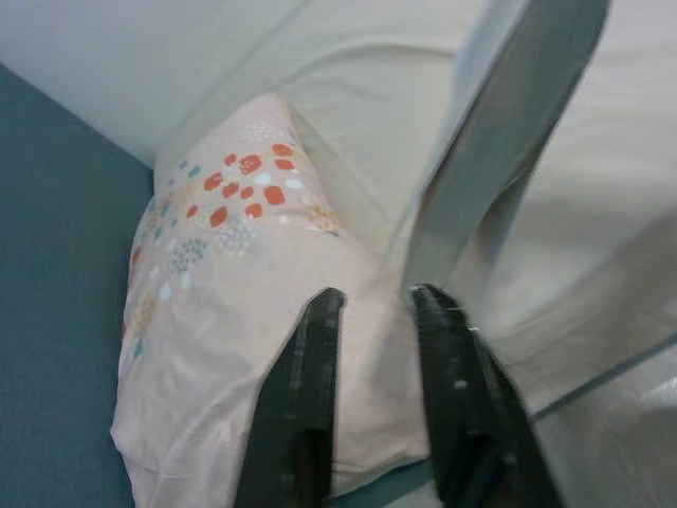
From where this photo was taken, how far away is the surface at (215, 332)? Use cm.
The depth is 42.9 centimetres.
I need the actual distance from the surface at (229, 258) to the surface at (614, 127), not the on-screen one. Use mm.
Roughly 403 millimetres in a straight line.
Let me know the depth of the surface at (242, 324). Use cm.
The camera is 41.7 centimetres from the surface at (242, 324).
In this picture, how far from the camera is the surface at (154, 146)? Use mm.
It's roughly 953 millimetres from the lens.
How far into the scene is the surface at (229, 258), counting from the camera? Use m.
Approximately 0.473 metres.
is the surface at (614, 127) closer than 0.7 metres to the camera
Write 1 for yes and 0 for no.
1
